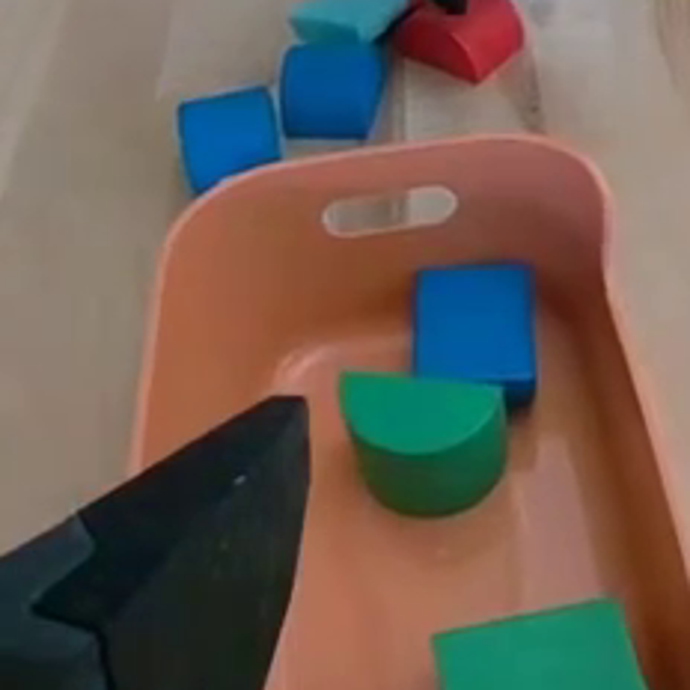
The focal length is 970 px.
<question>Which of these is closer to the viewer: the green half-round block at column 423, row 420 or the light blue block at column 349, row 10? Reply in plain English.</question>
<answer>Between the green half-round block at column 423, row 420 and the light blue block at column 349, row 10, the lens is nearest to the green half-round block.</answer>
